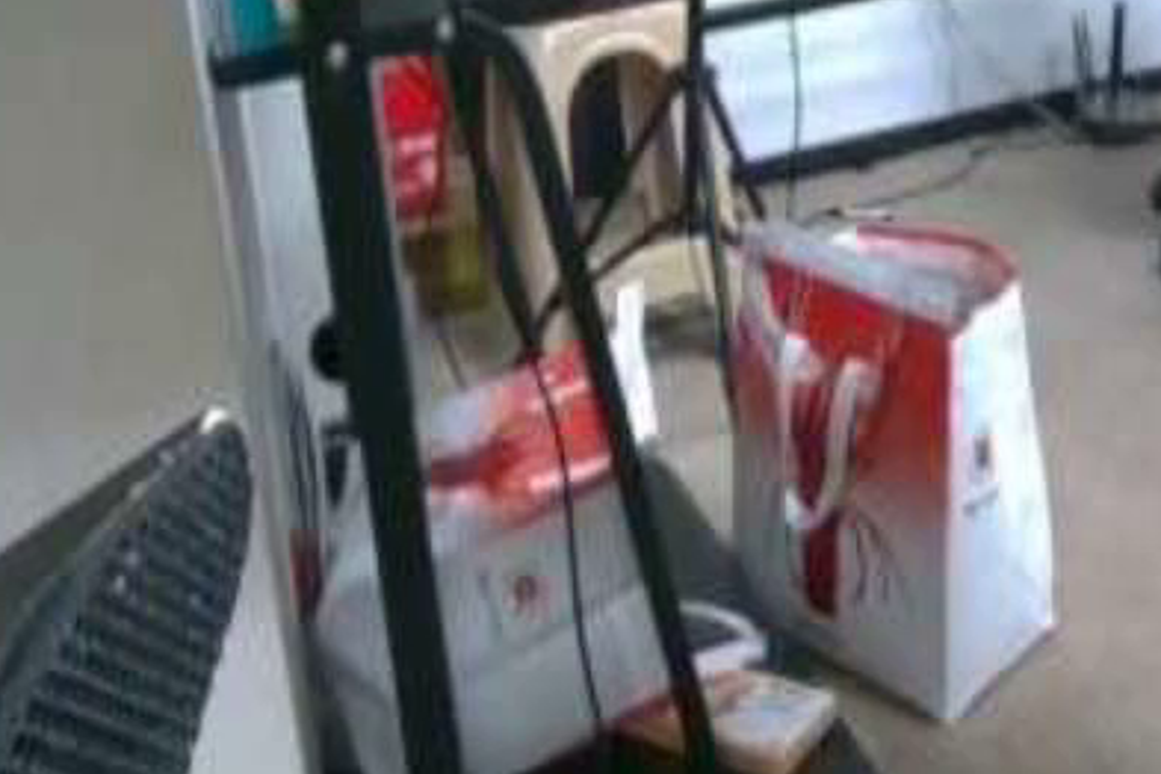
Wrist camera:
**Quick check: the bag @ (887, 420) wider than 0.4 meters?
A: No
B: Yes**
A

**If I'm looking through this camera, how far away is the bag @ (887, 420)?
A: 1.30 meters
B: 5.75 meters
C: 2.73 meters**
A

